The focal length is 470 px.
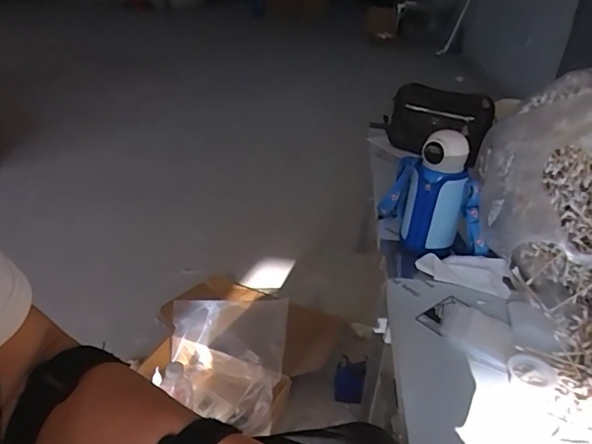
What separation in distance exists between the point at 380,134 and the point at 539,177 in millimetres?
636

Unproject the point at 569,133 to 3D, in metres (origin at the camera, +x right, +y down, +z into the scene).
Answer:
(0.407, -0.132, 0.701)

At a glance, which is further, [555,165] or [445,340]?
[555,165]

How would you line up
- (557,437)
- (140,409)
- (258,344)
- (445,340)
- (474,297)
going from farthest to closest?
(258,344), (474,297), (445,340), (557,437), (140,409)

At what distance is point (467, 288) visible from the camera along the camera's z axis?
2.411 ft

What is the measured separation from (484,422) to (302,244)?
5.739 feet

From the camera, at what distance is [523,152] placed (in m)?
0.772

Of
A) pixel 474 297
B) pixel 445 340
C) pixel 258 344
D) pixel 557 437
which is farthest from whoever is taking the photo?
pixel 258 344

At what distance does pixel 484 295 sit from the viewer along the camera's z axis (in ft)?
2.368

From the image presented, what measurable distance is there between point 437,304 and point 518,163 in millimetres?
285

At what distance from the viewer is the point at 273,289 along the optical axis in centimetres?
144.7

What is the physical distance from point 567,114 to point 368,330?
30.02 inches

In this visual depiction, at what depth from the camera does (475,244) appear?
77.5cm

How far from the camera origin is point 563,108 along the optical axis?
2.288ft

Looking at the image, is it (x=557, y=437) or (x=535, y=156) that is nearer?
(x=557, y=437)

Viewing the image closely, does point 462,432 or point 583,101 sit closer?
point 462,432

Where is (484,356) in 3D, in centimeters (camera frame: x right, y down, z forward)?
(24.1, 17.3, 60.3)

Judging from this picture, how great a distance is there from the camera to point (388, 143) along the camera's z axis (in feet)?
4.267

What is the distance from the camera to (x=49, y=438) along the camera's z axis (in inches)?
10.31

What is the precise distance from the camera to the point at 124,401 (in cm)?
27.1

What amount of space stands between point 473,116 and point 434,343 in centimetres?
66.6

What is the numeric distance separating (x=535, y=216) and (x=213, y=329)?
748mm

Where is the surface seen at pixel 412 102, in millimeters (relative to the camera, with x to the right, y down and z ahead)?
(297, -304, 1196)
